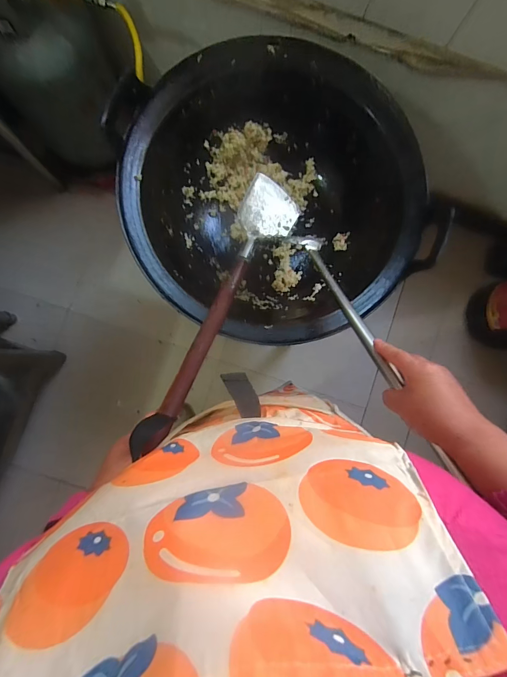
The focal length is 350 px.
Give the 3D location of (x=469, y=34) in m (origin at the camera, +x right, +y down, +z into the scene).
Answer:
(0.461, -0.646, 0.751)

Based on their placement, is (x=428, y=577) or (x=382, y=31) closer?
(x=428, y=577)

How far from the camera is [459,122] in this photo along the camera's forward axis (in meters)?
0.97

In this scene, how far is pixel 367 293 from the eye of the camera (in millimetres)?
700

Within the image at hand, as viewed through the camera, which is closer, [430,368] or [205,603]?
[205,603]

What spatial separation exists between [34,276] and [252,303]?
3.086 ft

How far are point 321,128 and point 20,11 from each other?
719 mm

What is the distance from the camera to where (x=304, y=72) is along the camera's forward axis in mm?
710

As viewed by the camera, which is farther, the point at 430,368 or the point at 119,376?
the point at 119,376

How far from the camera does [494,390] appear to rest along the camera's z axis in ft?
4.62

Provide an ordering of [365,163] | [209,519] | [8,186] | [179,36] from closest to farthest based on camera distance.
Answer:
[209,519] → [365,163] → [179,36] → [8,186]

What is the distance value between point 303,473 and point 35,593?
0.16 m

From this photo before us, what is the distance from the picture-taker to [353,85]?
697 millimetres

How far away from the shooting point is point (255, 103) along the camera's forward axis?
764 mm

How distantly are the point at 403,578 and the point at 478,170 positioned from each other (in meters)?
1.32

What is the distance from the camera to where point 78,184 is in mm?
1363

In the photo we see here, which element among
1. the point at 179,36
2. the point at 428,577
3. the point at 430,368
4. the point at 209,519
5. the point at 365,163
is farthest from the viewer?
the point at 179,36

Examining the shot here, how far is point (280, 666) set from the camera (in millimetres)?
126

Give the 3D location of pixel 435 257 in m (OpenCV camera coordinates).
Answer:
(0.324, -0.144, 0.628)

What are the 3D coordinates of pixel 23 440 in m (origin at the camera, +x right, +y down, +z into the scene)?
(-0.838, 0.373, 1.284)

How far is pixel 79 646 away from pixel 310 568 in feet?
0.35

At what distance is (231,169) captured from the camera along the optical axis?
0.84m

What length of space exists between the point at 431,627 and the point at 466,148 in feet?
4.16
